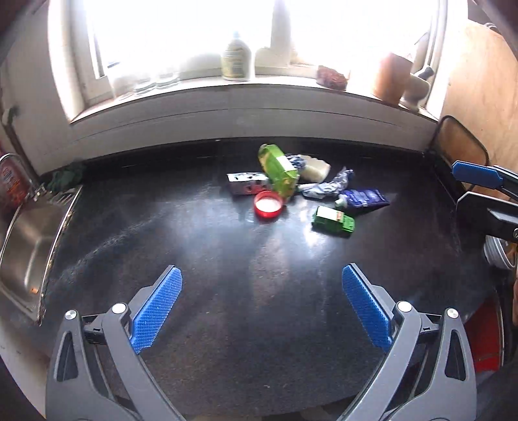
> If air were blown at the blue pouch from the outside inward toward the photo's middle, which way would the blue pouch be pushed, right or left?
Left
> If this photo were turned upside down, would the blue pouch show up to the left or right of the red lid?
Left
